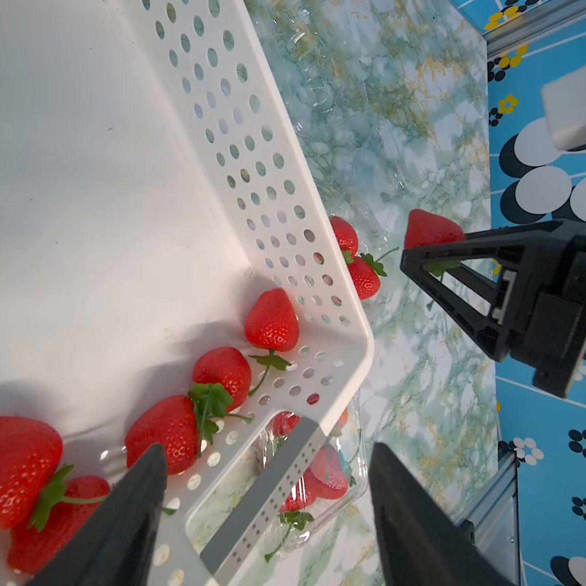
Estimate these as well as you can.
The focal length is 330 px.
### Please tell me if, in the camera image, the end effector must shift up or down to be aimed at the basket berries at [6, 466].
The gripper should go down.

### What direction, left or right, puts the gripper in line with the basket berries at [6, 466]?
The basket berries at [6, 466]? left.

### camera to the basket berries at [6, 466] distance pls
That's 5.7 inches.

